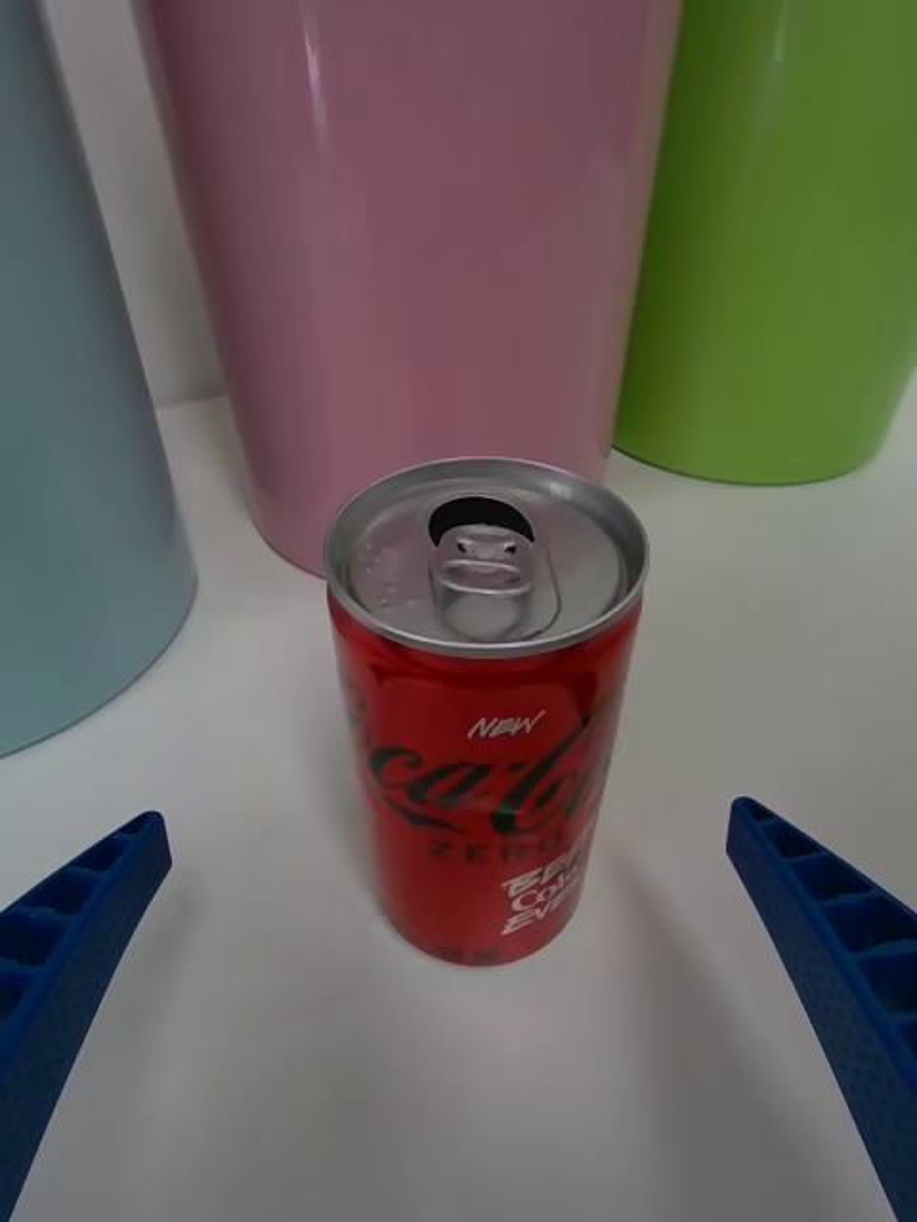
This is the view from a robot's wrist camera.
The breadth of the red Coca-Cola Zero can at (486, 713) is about 4.7 cm.
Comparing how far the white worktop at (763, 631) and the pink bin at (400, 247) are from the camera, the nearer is the pink bin.
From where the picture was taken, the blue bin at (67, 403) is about 18.5 cm away.
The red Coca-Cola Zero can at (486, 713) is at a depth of 10.9 cm.
